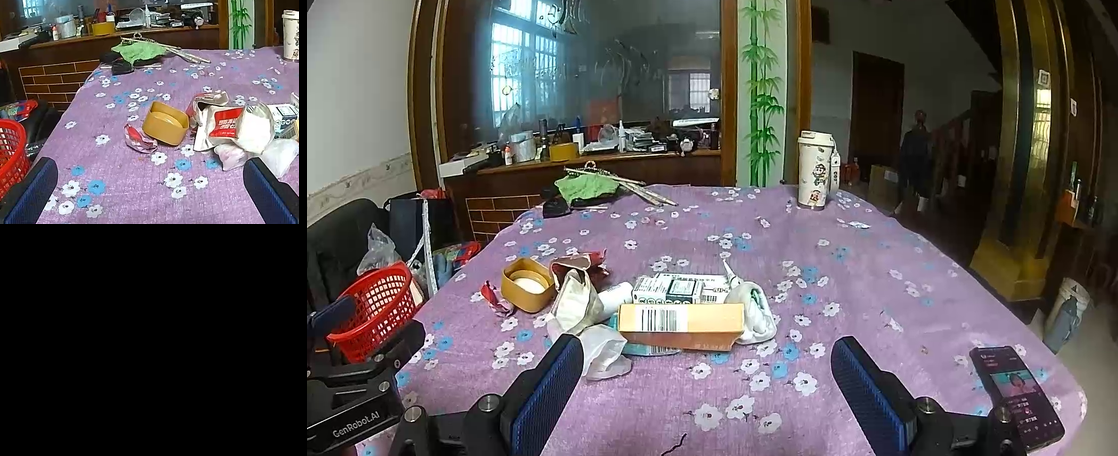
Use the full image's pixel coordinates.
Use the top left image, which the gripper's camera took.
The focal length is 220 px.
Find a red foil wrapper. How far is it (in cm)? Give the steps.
Location: (139, 139)
Edges: (124, 132), (154, 151)
Size in pixels = sqrt((154 - 124)^2 + (151 - 132)^2) = 36 px
Physical size: about 5.2 cm
Depth = focal length * physical size / size in pixels = 220 * 5.2 / 36 = 31.8 cm
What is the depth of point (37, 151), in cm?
75.5
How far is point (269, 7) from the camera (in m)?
0.911
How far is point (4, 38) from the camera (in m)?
1.040
